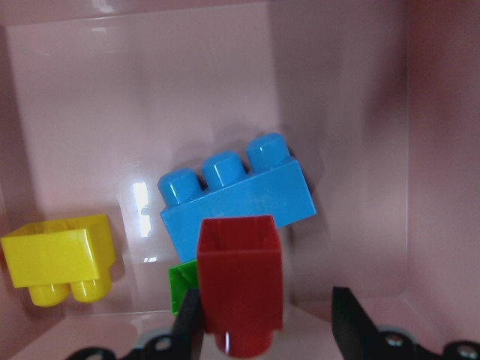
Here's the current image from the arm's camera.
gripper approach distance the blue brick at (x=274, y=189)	6.8 centimeters
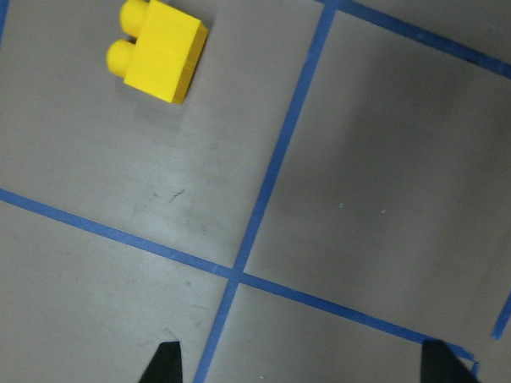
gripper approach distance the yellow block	13.8 centimeters
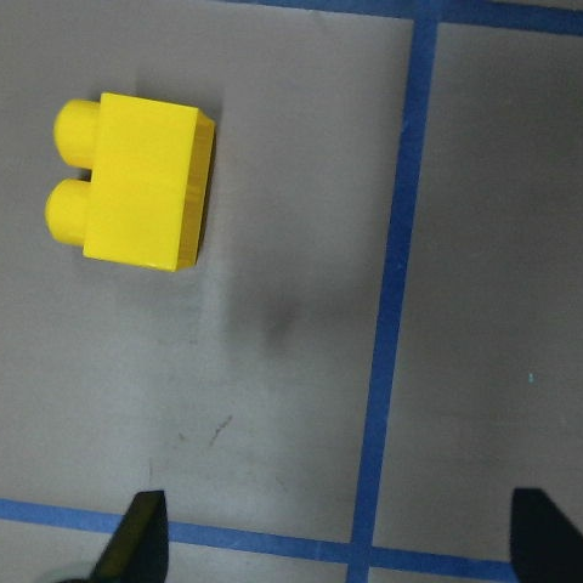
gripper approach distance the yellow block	6.2 centimeters
